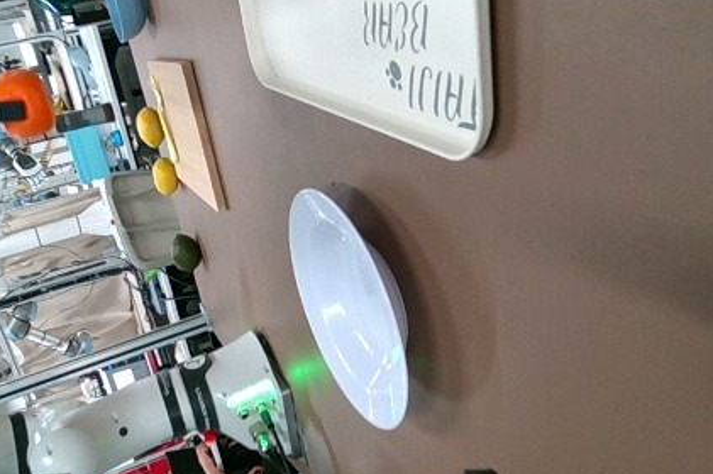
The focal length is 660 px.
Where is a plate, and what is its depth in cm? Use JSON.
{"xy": [349, 308], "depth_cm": 62.8}
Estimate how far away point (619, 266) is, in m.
0.301
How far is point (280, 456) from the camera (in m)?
1.046
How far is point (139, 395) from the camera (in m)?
1.029
